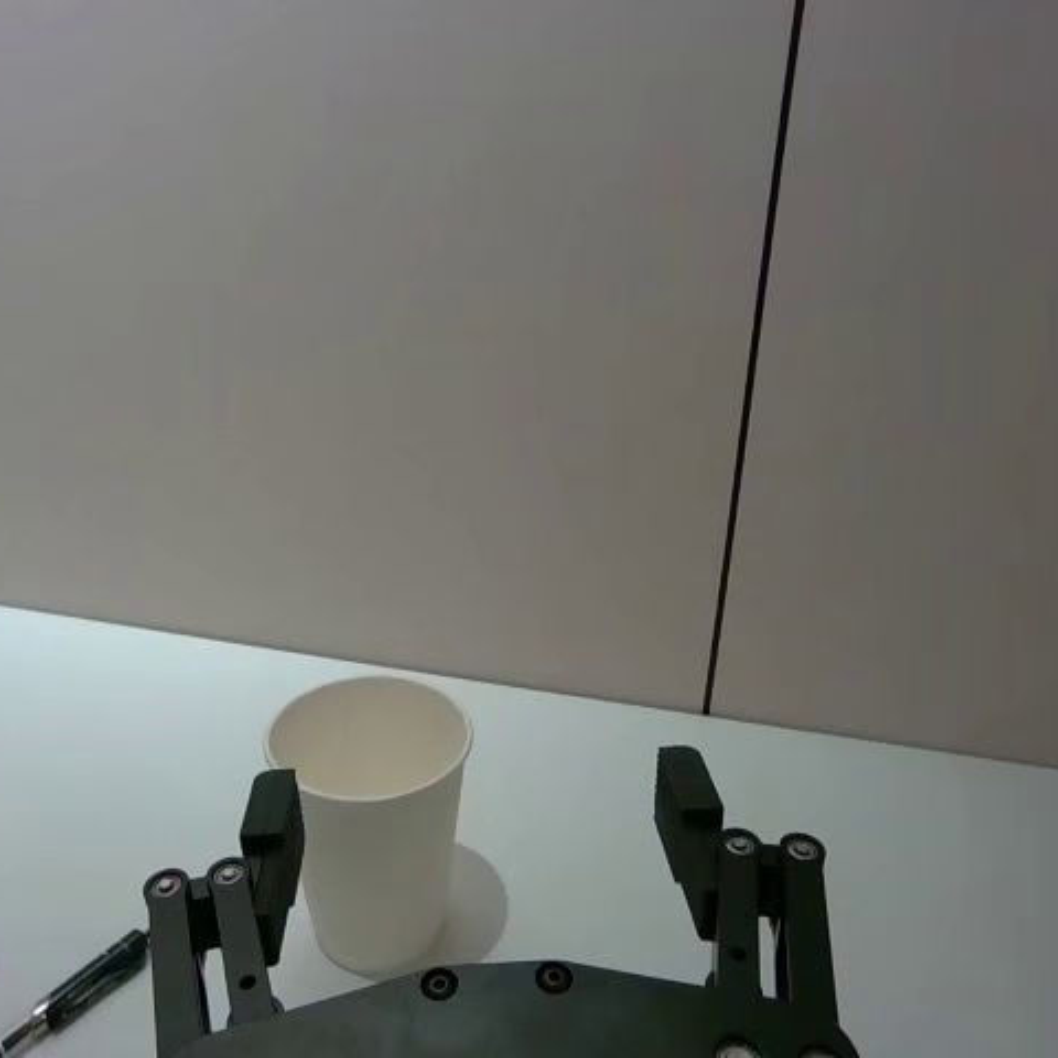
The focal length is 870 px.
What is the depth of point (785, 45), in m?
0.416
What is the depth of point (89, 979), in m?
0.385
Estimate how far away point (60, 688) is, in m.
0.598
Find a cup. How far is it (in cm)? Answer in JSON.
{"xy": [373, 821], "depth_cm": 34.0}
